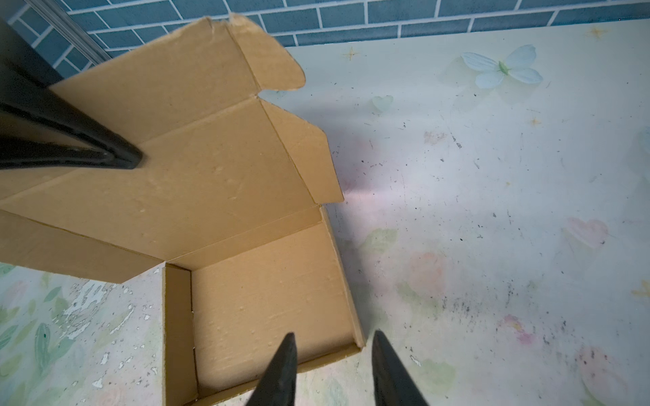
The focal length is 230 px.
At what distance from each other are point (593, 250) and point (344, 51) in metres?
0.460

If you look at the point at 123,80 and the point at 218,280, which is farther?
the point at 218,280

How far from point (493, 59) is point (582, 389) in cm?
41.6

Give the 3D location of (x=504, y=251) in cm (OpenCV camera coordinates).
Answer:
(19.4, 4.0, 25.6)

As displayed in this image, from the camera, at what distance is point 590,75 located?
1.067ft

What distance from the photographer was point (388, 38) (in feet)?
1.527

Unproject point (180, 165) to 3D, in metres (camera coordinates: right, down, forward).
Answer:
(-0.108, -0.031, 0.163)

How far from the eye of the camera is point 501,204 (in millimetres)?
277

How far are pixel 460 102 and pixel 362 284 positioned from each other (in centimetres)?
29.5

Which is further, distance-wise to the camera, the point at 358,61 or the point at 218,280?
the point at 358,61

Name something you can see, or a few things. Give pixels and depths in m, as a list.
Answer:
- tray floor (260,298): 0.277 m

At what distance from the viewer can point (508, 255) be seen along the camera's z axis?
0.254 meters

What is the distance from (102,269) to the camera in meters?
0.228

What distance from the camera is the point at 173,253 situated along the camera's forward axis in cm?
25.6

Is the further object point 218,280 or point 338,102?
point 338,102

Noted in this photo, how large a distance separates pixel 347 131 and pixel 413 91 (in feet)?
0.411

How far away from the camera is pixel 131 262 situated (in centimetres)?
24.0

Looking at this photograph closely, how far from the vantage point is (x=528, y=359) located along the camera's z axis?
0.216m
